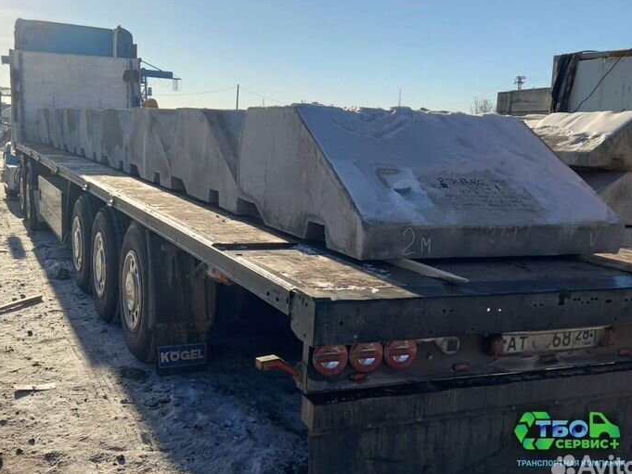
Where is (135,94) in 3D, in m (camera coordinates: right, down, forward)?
(-3.18, -2.52, 11.94)

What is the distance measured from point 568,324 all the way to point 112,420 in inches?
117

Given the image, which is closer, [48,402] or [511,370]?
[511,370]

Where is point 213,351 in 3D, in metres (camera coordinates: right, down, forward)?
(-0.86, 0.96, 5.67)

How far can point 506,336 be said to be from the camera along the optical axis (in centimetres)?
297

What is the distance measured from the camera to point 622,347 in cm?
326

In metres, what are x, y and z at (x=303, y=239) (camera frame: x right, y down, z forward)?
(-0.07, 0.02, 3.75)

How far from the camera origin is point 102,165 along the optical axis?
851cm

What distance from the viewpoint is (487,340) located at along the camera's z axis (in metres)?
2.98

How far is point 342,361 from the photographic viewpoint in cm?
272

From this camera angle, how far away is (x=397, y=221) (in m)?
3.22

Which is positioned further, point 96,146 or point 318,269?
point 96,146

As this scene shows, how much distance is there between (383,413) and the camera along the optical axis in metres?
2.80

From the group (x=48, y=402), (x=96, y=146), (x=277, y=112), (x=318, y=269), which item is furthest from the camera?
(x=96, y=146)

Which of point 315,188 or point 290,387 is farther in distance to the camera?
point 290,387

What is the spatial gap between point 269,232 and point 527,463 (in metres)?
1.88

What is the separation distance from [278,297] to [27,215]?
34.5ft

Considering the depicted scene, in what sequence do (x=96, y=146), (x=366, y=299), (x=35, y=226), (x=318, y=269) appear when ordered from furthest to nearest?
1. (x=35, y=226)
2. (x=96, y=146)
3. (x=318, y=269)
4. (x=366, y=299)

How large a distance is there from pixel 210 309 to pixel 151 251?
610mm

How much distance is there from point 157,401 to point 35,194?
7402 mm

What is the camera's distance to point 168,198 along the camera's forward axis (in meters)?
5.54

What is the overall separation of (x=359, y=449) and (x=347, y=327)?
0.59 m

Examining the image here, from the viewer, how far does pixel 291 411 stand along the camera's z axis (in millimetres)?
4675
